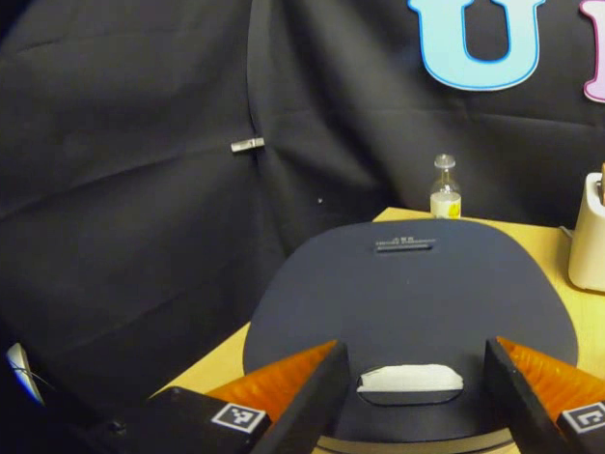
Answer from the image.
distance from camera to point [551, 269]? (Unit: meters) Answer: 0.410 meters.
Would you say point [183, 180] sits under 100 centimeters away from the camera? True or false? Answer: True.
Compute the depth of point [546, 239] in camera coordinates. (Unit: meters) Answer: 0.497 meters.
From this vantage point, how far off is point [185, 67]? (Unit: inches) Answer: 27.9 inches.
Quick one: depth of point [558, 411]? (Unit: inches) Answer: 2.2 inches.
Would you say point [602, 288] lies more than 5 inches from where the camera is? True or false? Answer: True.
